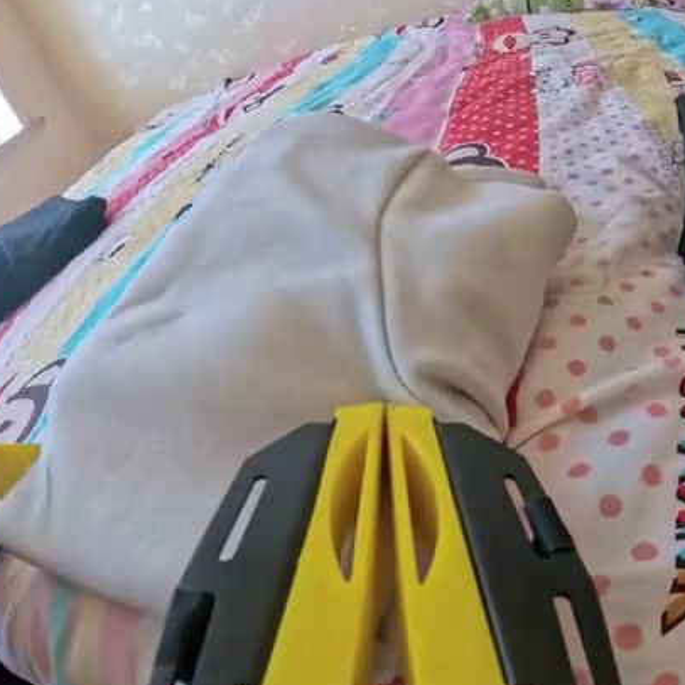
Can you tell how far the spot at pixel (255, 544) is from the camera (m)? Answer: 0.08m
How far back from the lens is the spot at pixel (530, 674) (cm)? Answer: 5cm
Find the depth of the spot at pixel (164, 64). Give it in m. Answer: 1.96m
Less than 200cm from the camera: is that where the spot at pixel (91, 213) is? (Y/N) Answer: Y
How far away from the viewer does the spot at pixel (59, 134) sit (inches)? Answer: 82in
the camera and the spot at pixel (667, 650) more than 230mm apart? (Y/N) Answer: N
